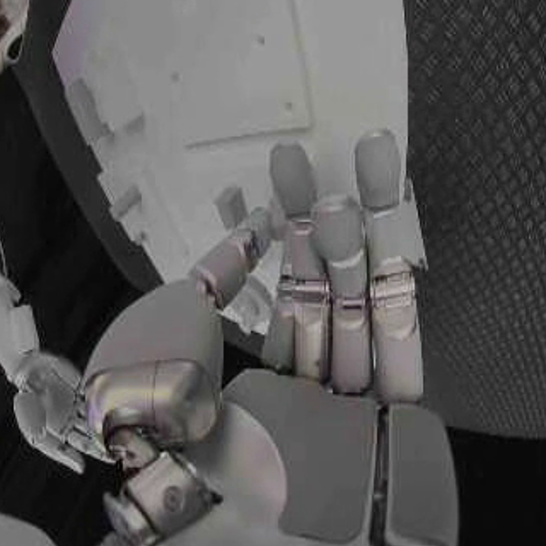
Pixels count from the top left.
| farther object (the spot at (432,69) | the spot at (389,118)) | The spot at (389,118). |
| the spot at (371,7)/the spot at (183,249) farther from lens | The spot at (183,249). |
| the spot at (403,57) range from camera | 7.3cm. |
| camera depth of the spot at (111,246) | 54.8cm. |
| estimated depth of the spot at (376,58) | 7.9cm. |
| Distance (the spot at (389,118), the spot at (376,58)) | 2.4cm. |
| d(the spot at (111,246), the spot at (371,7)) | 68.8cm. |
